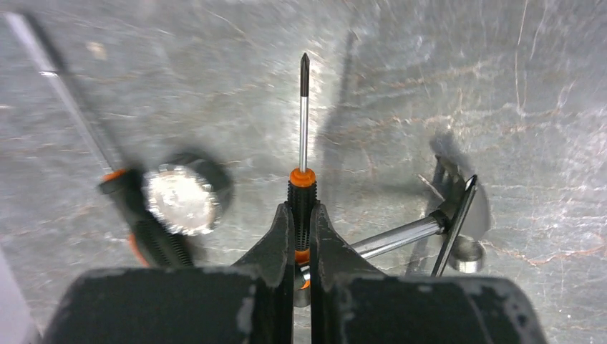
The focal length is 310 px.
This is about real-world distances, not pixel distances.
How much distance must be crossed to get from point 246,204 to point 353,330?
0.184 m

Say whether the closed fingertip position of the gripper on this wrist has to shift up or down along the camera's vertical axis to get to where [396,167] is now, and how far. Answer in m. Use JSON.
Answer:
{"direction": "up", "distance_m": 0.022}

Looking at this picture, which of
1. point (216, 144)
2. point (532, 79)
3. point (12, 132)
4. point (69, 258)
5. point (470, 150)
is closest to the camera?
point (532, 79)

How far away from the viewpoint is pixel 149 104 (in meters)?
0.189

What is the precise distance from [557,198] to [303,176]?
5.63 inches

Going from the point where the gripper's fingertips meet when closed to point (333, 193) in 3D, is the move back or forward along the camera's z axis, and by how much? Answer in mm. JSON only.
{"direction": "forward", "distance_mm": 43}

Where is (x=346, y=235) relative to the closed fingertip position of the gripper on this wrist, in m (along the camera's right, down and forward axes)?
(0.027, 0.023, 0.056)

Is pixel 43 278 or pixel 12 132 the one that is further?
pixel 43 278

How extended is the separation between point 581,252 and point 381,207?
11.8 cm

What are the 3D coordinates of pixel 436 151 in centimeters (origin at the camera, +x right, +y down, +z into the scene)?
(7.0, -1.2, 16.8)

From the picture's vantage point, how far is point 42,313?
32.8 centimetres

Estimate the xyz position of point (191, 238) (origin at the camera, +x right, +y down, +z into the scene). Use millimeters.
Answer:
(-89, 49, 234)

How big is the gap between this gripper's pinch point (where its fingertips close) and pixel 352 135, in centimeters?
5.3

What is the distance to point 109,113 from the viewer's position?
197 millimetres

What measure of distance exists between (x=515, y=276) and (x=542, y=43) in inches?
5.47

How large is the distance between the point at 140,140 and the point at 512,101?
8.51 inches

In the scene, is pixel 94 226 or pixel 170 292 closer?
pixel 170 292

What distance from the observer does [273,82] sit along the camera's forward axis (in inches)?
6.61

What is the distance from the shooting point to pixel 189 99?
0.597ft

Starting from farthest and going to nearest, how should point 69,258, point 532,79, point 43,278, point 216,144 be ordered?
point 43,278 > point 69,258 > point 216,144 > point 532,79

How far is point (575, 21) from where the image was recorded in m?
0.131

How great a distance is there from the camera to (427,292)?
0.107ft

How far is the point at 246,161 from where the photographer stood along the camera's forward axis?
194 mm

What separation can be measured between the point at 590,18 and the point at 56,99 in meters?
0.292

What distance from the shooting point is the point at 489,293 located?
0.107 ft

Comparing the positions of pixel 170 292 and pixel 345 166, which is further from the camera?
pixel 345 166

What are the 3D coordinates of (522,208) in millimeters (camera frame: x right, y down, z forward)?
(121, 20, 174)
